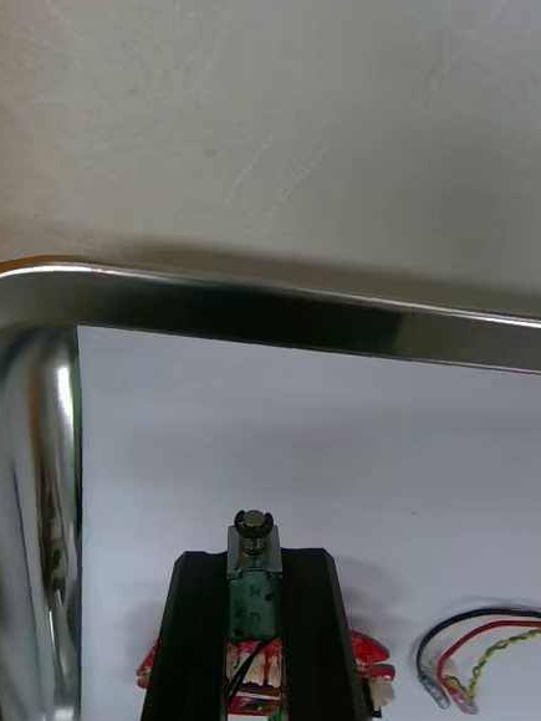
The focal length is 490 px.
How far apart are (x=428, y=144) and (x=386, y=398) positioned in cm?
6.4

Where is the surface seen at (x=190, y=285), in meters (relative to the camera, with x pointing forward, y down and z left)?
(0.081, -0.013, 0.013)

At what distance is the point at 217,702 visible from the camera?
0.235 ft

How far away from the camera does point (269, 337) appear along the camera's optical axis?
8.7 centimetres

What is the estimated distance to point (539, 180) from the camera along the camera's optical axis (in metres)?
0.108

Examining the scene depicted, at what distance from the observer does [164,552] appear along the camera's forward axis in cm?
15.8

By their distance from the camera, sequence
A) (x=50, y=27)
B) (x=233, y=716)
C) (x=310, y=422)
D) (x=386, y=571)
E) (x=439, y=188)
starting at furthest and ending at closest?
(x=233, y=716) → (x=386, y=571) → (x=310, y=422) → (x=439, y=188) → (x=50, y=27)

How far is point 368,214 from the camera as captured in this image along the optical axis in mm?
109

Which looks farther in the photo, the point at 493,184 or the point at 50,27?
the point at 493,184

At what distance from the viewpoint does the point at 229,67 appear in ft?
0.302

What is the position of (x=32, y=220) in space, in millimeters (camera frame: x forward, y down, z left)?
(104, -31, 52)

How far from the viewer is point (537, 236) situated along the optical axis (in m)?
0.114

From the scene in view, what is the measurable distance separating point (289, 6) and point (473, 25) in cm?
3.6

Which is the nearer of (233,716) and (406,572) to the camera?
(406,572)

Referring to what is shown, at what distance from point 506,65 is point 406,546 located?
0.140m

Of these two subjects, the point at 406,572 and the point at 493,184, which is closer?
the point at 493,184

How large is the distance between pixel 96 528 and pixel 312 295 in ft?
0.359

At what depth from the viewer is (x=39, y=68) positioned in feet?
0.294

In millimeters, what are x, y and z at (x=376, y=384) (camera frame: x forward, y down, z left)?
(130, 6, -28)

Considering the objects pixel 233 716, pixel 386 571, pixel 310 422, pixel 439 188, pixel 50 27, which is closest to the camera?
pixel 50 27

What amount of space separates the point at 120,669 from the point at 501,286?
0.633 ft

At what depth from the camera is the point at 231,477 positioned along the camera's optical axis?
14.3 cm

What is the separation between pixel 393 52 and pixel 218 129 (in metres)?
0.038
